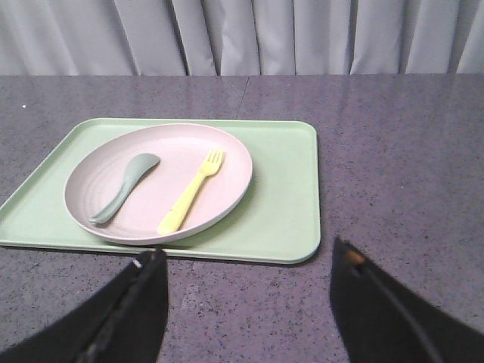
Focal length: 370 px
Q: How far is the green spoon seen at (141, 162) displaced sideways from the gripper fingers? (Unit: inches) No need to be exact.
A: 5 inches to the left.
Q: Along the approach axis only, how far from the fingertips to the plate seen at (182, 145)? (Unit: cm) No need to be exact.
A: 41 centimeters.
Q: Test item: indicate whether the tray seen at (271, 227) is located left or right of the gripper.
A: Right.
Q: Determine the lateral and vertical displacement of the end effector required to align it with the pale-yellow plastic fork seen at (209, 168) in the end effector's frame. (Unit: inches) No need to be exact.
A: 2 inches to the left; 4 inches down.
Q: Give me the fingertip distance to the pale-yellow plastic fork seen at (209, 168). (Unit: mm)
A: 376 millimeters.
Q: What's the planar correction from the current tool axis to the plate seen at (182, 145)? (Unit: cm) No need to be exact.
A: 9 centimeters to the left; 8 centimeters down.
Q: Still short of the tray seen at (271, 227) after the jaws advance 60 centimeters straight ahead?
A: No.
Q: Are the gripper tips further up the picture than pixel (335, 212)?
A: No.
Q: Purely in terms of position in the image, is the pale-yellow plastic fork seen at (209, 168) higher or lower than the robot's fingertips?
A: The pale-yellow plastic fork seen at (209, 168) is higher in the image.
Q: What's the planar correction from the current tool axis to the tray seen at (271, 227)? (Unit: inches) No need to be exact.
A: 1 inch to the right; 5 inches down.
